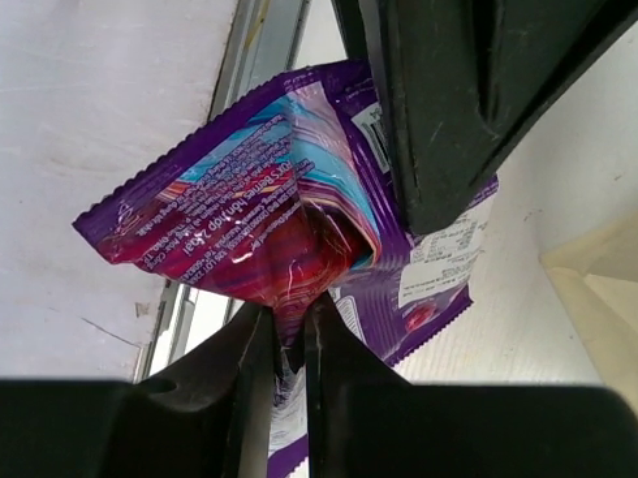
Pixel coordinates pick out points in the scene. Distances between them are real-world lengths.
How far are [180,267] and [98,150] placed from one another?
232mm

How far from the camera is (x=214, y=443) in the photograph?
6.3cm

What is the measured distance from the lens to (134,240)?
11.0 centimetres

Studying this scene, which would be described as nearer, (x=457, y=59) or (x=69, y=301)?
(x=457, y=59)

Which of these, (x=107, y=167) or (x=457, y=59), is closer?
(x=457, y=59)

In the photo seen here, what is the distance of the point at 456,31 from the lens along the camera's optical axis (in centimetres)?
9.9

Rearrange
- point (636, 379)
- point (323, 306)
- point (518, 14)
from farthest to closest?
point (636, 379)
point (323, 306)
point (518, 14)

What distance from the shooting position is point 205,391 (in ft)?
0.239

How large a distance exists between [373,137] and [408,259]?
0.037m

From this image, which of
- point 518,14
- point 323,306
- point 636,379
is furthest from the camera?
point 636,379

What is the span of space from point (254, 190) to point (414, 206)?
0.135 ft

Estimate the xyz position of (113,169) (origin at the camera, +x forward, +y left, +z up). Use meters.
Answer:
(0.309, 0.125, 0.042)

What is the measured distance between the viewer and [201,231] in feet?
0.369

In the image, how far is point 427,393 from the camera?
0.112 feet

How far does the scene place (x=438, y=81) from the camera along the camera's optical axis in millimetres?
105

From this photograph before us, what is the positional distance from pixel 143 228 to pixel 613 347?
28.8 centimetres

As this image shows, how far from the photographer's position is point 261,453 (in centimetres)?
11.1

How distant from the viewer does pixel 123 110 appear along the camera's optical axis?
31.0cm

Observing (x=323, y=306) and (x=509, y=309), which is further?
(x=509, y=309)

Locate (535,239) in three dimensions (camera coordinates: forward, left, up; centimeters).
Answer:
(29.9, -12.7, 0.0)

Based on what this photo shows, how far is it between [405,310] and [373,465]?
0.126 metres

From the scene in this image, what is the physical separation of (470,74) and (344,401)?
8.7cm

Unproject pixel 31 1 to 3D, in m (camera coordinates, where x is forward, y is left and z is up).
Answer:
(0.316, 0.181, 0.149)
